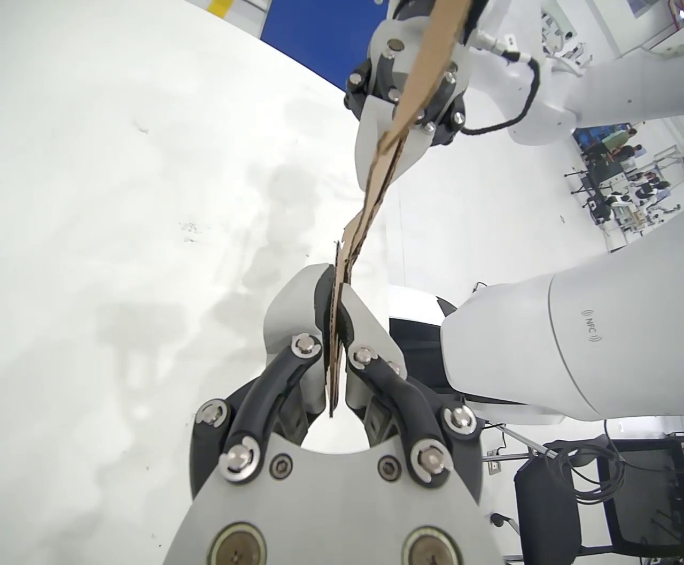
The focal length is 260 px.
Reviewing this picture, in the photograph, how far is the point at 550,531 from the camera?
73.7 cm

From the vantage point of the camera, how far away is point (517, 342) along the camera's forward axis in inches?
13.66

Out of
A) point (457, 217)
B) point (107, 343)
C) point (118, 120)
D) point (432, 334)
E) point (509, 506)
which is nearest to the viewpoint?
point (107, 343)

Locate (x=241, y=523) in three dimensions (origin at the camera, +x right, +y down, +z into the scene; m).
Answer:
(-0.019, 0.049, 0.051)

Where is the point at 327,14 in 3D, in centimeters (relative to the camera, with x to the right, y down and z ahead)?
(-1.6, -87.2, 75.4)

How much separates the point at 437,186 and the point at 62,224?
7.398 ft

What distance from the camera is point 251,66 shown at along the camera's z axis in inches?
15.49

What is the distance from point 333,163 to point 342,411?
377mm

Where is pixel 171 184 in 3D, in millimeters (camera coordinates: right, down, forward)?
(-182, -118, 281)

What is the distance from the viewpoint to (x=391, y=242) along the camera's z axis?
1541mm

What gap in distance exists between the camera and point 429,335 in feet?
2.966

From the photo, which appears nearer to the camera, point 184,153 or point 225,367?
point 225,367

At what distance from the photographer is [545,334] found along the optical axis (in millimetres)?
321

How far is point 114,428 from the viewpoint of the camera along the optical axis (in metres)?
0.198

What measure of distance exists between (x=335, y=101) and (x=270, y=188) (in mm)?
270

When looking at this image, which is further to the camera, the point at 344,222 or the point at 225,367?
the point at 344,222

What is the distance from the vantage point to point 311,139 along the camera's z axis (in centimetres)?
41.3

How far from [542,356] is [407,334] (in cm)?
57.9

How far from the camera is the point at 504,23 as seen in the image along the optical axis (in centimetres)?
20.1

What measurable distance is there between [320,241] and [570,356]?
34.9 cm

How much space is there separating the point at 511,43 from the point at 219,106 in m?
0.346

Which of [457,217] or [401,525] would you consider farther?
[457,217]

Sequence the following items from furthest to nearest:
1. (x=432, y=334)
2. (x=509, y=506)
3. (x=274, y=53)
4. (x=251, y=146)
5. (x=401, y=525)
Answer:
(x=509, y=506) > (x=432, y=334) > (x=274, y=53) > (x=251, y=146) > (x=401, y=525)
